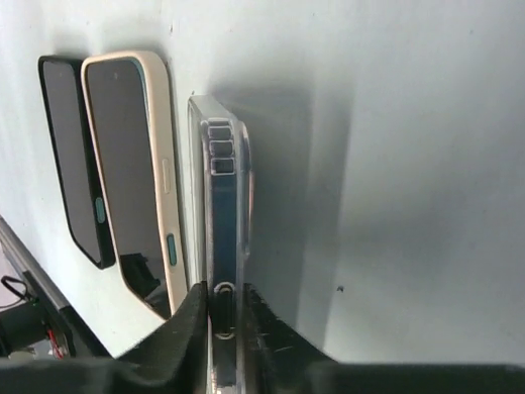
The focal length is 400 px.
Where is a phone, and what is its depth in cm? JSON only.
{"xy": [125, 85], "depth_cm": 19.3}
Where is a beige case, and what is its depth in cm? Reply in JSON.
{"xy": [156, 80], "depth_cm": 18.1}
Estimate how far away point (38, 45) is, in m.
0.308
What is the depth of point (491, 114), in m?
0.091
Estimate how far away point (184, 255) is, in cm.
22.1
